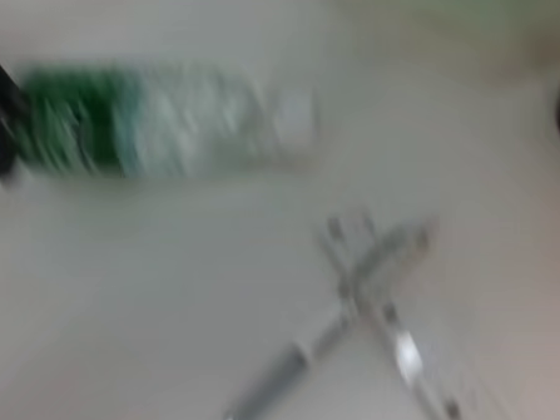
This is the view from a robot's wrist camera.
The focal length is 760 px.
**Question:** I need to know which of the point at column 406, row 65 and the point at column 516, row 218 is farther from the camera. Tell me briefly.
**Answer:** The point at column 406, row 65 is the farther one.

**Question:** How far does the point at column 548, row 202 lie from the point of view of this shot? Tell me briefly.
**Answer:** 15.1 in or so.

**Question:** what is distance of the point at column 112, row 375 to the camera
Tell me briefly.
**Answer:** The point at column 112, row 375 sits about 14.2 in away.

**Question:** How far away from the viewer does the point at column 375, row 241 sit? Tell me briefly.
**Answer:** 15.1 in.

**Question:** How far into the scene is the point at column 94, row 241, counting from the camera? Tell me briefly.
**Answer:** The depth is 15.8 in.

